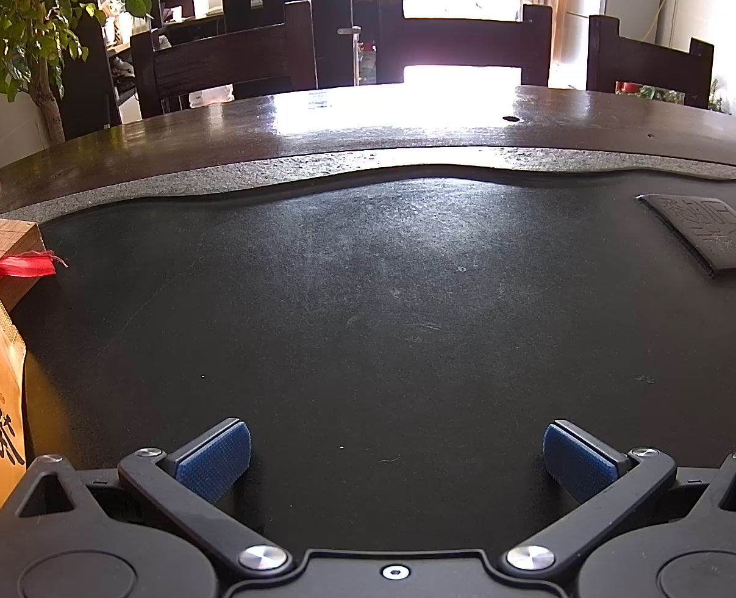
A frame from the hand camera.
> For this image, is the camera closer to pixel (626, 142) or not, when compared with pixel (408, 506)?
Nope
> How far back from pixel (528, 493) is the dark stone tea tray seen at (396, 285) along the optical axis? Roughly is fine. Write numbers in words.
Four inches
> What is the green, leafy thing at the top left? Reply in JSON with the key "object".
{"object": "plant"}
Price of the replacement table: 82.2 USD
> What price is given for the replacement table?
The replacement table is priced at 82.2 USD.
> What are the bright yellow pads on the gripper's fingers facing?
The pads are blue, not yellow; they face inward.
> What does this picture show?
A two-fingered gripper is held open over a broad, dark, mostly bare surface on a curved wooden table, with chairs and a leafy plant behind it.
